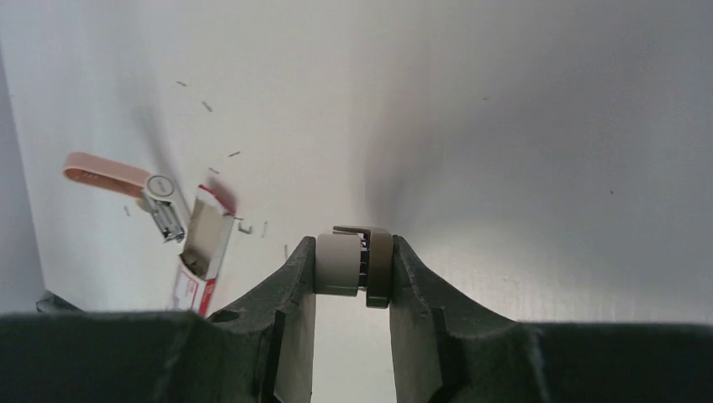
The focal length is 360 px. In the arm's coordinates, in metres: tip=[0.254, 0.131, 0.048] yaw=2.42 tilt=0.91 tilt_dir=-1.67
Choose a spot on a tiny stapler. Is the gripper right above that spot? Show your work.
Tiny stapler: at (90, 170)
Going straight down, the gripper lands at: (407, 222)
Gap right in the picture ≈ -0.245 m
Gap up in the picture ≈ 0.018 m
Picture right, in the arm's axes = (cos(yaw), sin(yaw)) = (cos(2.42), sin(2.42)) = (-0.751, 0.661)
Picture up, in the arm's axes = (-sin(yaw), cos(yaw)) = (-0.661, -0.751)
Move = gap right * picture right + gap up * picture up = -0.245 * (-0.751, 0.661) + 0.018 * (-0.661, -0.751) = (0.172, -0.175) m
New position = tip + move = (0.254, 0.131) + (0.172, -0.175) = (0.426, -0.044) m
Distance to move = sqrt(0.172^2 + (-0.175)^2) = 0.245 m
Lined up (within 0.02 m)? 0.245 >= 0.02, so no
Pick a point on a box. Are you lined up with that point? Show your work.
Box: at (201, 255)
Going straight down, the gripper lands at: (407, 222)
Gap right in the picture ≈ -0.183 m
Gap up in the picture ≈ -0.053 m
Picture right, in the arm's axes = (cos(yaw), sin(yaw)) = (cos(2.42), sin(2.42)) = (-0.751, 0.661)
Picture up, in the arm's axes = (-sin(yaw), cos(yaw)) = (-0.661, -0.751)
Move = gap right * picture right + gap up * picture up = -0.183 * (-0.751, 0.661) + (-0.053) * (-0.661, -0.751) = (0.172, -0.081) m
New position = tip + move = (0.254, 0.131) + (0.172, -0.081) = (0.426, 0.050) m
Distance to move = sqrt(0.172^2 + (-0.081)^2) = 0.190 m
Lined up (within 0.02 m)? 0.190 >= 0.02, so no
